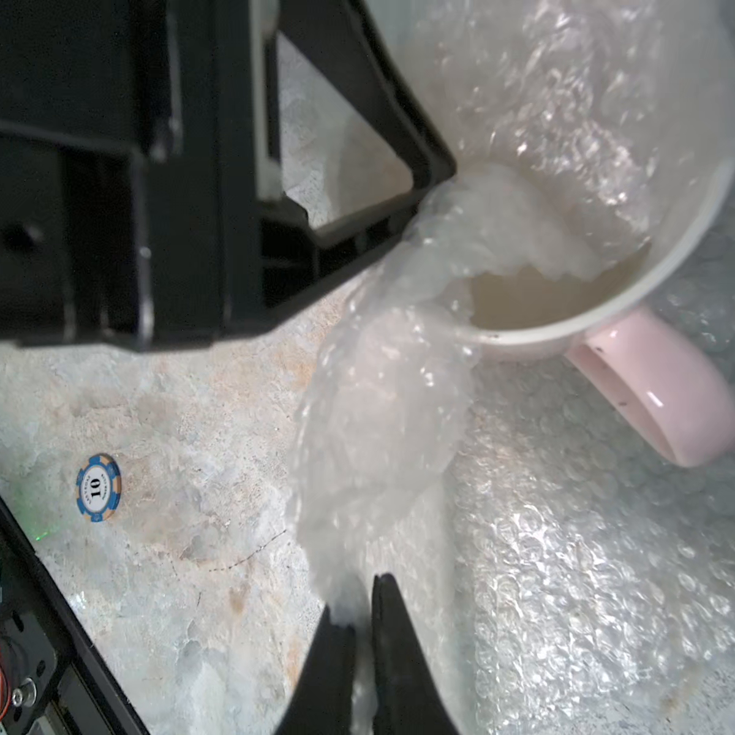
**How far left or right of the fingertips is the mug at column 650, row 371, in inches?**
2.4 inches right

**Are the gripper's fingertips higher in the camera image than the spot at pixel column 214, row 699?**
yes

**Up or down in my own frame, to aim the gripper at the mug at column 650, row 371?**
up

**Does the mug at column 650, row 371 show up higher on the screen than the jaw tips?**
yes

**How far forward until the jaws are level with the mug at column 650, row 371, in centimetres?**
about 1.5 centimetres

